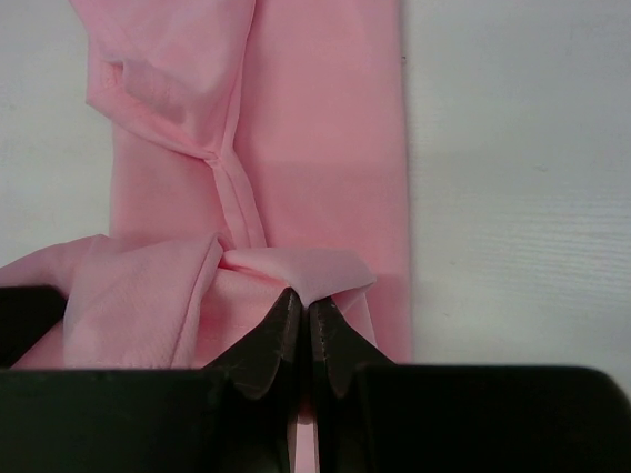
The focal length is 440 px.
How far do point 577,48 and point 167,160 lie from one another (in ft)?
0.667

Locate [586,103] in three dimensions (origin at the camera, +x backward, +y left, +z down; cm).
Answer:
(-19.9, -12.3, -6.0)

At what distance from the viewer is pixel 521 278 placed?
0.678 feet

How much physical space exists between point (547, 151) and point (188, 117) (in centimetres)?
17.1

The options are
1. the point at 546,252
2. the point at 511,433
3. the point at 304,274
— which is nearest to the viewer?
the point at 511,433

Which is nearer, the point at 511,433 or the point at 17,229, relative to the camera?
the point at 511,433

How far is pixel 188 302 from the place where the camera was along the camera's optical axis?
14.0 centimetres

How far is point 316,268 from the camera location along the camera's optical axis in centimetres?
14.9

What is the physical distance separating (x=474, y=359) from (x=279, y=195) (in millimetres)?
124

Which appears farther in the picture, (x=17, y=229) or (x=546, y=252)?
(x=17, y=229)

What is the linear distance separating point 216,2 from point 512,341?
8.56 inches

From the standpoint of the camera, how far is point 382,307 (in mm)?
212

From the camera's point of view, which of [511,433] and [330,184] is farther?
[330,184]

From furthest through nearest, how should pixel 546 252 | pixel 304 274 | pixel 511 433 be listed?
1. pixel 546 252
2. pixel 304 274
3. pixel 511 433

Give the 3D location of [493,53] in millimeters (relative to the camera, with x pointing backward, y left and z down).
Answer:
(-208, -84, -87)

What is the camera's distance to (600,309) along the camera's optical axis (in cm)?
19.9

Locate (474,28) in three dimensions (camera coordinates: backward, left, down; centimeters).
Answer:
(-21.0, -7.6, -10.0)

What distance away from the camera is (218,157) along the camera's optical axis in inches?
8.65

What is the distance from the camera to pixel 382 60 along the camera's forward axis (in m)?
0.212

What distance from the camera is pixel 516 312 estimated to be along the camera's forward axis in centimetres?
20.8

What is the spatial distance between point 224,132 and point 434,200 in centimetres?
10.9

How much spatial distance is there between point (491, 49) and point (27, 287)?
223 mm

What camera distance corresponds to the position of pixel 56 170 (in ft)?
0.874
